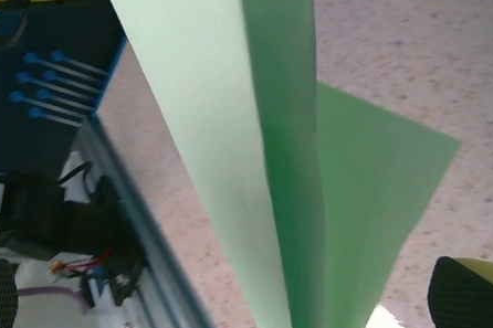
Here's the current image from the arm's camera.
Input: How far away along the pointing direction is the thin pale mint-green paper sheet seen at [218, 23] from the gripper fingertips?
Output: 1.9 cm
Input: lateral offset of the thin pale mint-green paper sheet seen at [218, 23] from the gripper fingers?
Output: Left by 0.1 cm
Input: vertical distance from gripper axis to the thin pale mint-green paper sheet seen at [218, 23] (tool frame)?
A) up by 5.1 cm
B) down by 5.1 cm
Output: A)
